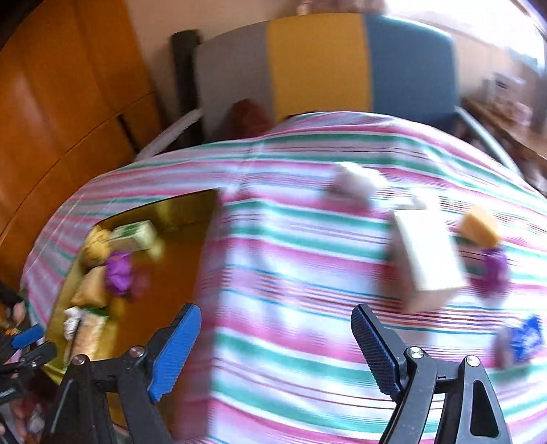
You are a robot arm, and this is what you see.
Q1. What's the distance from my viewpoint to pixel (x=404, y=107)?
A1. About 65.5 cm.

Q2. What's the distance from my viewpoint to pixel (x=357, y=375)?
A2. About 14.7 cm.

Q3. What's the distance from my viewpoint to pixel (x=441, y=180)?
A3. About 28.8 cm.

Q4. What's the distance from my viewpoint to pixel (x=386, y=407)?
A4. About 11.9 cm.

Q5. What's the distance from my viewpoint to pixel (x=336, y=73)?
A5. About 67.5 cm.

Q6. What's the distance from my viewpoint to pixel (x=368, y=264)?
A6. About 22.4 cm.

